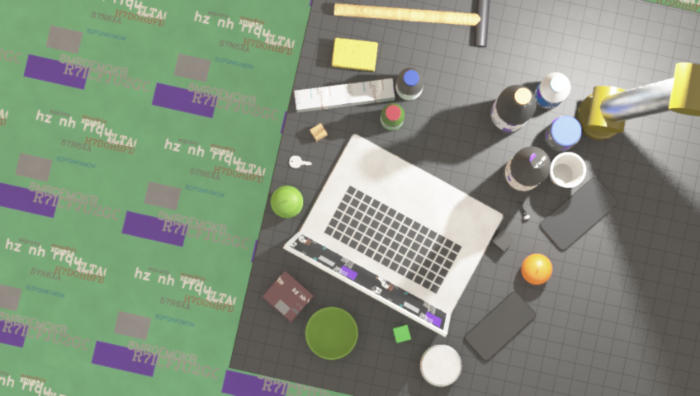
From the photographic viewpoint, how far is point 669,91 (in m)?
2.897

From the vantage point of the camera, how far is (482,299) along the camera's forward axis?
11.005ft

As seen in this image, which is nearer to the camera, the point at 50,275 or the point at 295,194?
the point at 295,194

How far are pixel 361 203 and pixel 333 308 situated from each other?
22.5 centimetres

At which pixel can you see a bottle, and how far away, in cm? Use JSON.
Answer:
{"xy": [392, 116], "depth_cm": 326.7}

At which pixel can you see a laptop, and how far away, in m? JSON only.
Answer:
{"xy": [396, 233], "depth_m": 3.352}

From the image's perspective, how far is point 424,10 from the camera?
11.084ft

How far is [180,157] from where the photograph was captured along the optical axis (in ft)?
13.581

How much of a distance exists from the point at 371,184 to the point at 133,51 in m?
1.055

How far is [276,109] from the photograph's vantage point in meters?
4.148

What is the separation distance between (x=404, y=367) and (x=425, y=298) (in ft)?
0.487

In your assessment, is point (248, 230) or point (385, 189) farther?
point (248, 230)

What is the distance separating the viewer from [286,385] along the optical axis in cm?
409.7

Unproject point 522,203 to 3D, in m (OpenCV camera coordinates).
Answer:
(0.354, 0.011, 3.359)

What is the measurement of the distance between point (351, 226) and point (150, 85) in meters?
1.009

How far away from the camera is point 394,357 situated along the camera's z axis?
3346mm

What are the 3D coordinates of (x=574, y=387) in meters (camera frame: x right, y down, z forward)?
(0.459, 0.388, 3.341)

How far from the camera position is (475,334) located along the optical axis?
10.961 feet
